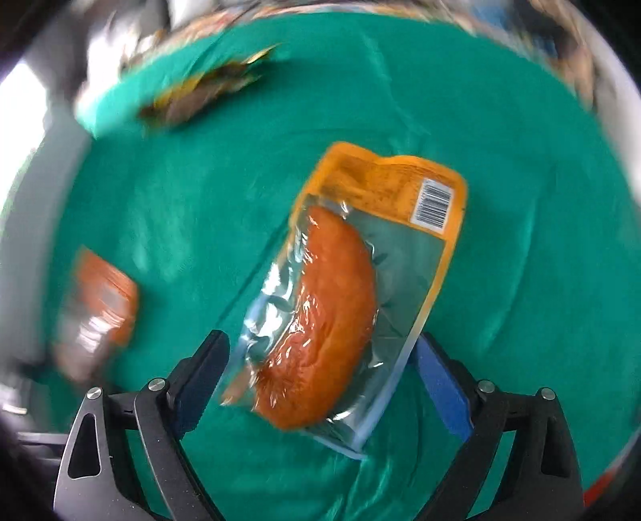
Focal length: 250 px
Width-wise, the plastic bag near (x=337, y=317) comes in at 77 mm.
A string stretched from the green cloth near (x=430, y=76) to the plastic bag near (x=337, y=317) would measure 233 mm.
